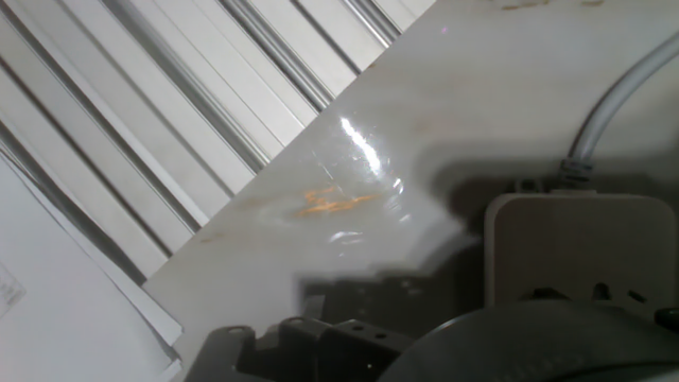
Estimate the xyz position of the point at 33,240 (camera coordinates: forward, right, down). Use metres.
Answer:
(0.255, -0.165, 0.025)

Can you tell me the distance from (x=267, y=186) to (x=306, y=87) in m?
0.053

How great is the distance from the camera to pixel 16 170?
0.254 m

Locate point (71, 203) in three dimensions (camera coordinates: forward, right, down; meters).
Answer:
(0.254, -0.145, 0.005)

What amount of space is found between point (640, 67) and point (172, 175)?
9.12 inches

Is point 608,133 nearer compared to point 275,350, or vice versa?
point 275,350

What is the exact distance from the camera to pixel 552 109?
22.9 cm

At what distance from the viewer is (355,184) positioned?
0.240 m

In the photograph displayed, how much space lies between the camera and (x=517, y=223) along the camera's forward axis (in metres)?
0.210

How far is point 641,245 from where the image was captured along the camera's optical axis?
0.205 meters

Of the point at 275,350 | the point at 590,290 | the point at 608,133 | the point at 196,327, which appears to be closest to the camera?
the point at 275,350

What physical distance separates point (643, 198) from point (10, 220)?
0.309 meters

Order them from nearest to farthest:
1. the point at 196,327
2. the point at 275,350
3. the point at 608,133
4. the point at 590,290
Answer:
the point at 275,350 → the point at 590,290 → the point at 608,133 → the point at 196,327

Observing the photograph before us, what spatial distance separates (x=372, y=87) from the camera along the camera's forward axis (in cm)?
23.7

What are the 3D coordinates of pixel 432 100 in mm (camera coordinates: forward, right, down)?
(234, 42, -45)

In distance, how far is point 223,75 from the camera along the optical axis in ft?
0.801

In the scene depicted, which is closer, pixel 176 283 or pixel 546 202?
pixel 546 202

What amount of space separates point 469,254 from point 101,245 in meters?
0.190

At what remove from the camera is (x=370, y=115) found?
0.238m

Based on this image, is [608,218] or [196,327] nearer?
[608,218]

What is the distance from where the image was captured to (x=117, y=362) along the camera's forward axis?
253 mm

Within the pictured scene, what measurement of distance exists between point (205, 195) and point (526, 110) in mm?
165

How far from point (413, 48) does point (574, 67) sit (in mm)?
76
